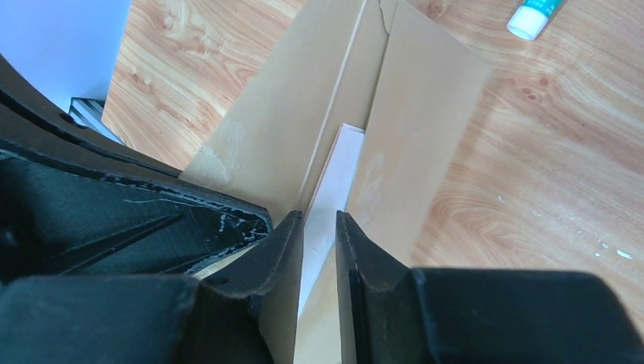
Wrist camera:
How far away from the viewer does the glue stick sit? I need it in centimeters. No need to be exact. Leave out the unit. 20
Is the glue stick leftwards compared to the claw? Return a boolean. False
